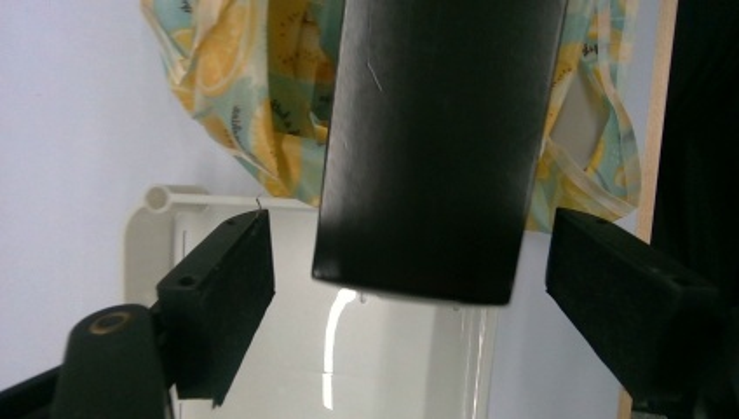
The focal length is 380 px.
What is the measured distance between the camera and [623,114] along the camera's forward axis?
184mm

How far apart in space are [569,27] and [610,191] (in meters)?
0.078

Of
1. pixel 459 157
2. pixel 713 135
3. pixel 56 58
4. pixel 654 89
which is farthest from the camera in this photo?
pixel 713 135

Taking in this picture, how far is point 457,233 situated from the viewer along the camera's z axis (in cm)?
9.3

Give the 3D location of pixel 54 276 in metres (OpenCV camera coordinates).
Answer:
(-0.219, 0.048, 0.262)

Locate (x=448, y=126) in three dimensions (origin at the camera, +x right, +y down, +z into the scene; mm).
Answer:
(19, -20, 90)

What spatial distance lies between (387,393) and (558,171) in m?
0.162

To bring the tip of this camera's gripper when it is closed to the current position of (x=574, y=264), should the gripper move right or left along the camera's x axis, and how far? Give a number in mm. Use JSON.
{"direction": "right", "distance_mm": 37}

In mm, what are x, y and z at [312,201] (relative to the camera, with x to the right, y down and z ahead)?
(-25, -3, 173)

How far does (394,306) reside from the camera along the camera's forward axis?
22.7cm

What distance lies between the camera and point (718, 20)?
0.276 m

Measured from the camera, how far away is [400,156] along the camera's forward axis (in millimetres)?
91

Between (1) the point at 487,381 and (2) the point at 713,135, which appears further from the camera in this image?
(2) the point at 713,135

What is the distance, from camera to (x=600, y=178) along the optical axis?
6.80 inches

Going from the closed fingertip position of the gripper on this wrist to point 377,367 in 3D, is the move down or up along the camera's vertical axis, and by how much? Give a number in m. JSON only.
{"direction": "down", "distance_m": 0.091}

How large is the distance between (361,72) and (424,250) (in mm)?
45

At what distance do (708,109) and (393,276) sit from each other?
1.081 feet

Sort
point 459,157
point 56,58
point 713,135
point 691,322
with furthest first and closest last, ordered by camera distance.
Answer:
point 713,135
point 56,58
point 459,157
point 691,322

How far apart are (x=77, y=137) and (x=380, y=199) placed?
0.258 metres

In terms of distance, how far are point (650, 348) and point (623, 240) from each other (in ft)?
0.074

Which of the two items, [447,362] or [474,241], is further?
[447,362]

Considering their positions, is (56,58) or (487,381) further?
(56,58)

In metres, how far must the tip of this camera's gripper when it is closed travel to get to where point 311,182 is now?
0.068

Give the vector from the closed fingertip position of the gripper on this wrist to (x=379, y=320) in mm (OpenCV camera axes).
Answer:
(-4, 61, 117)

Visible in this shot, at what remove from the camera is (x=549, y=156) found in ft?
0.613

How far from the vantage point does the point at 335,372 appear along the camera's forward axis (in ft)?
0.773

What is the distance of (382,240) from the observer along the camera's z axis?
0.311ft
